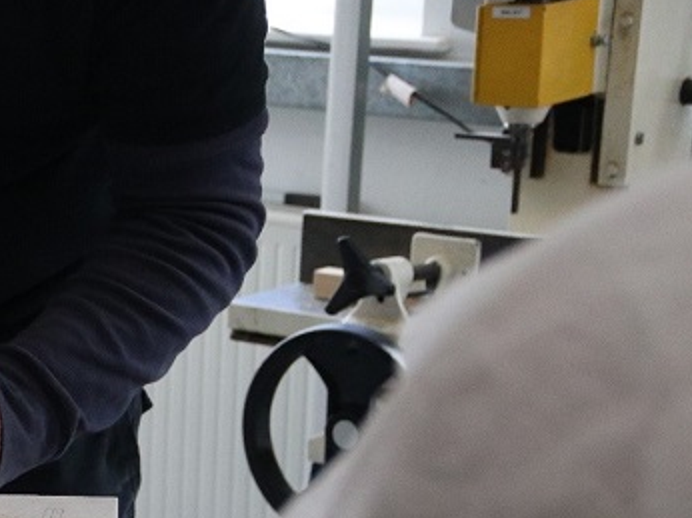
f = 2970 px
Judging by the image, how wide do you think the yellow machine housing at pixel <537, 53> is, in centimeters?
About 15.0 centimeters.
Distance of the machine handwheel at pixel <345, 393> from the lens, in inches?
About 121.2 inches.
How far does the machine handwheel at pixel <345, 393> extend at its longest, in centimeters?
About 19.5 centimeters.
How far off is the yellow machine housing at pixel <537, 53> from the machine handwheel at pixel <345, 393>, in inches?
About 18.9 inches.
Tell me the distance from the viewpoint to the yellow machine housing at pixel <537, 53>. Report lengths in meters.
About 3.256 meters.
